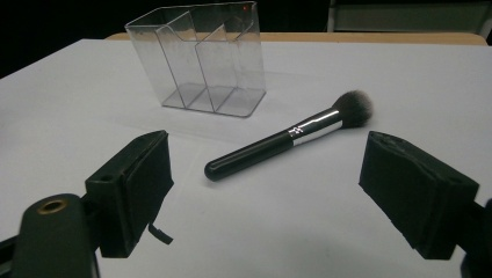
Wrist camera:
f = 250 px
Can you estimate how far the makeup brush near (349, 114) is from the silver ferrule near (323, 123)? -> 26 millimetres
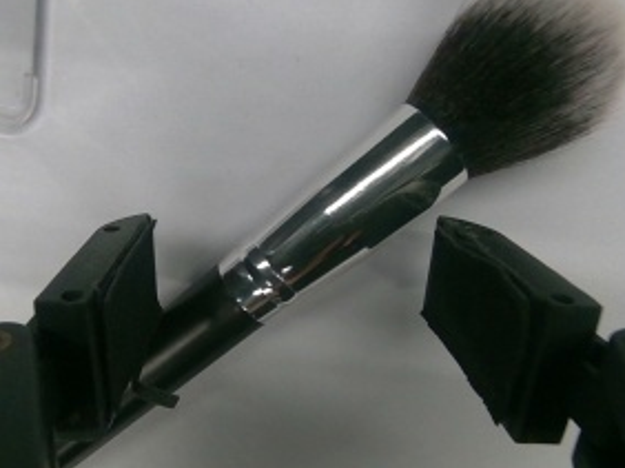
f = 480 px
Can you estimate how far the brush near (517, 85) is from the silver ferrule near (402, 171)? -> 24 millimetres
